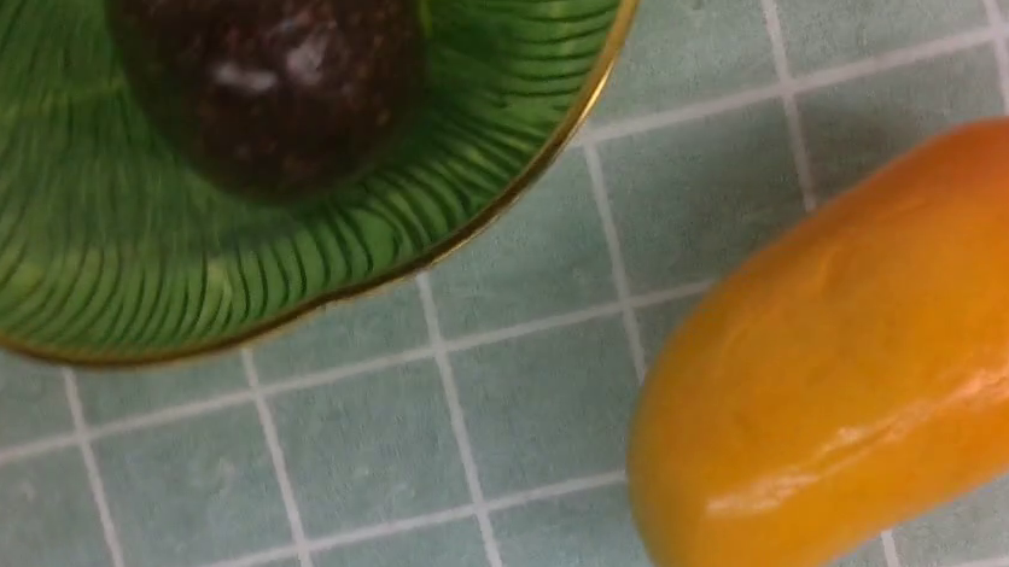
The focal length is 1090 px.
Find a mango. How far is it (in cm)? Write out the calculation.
Pixel: (872, 369)
Opposite edges: (793, 228), (962, 494)
Size in the image = sqrt((962 - 793)^2 + (494 - 228)^2) = 315 px
Real size ≈ 6.5 cm
Depth = focal length * real size / size in the image = 1090 * 6.5 / 315 = 22.5 cm
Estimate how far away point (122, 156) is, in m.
0.272
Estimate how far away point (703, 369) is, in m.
0.222
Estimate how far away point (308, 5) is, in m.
0.208
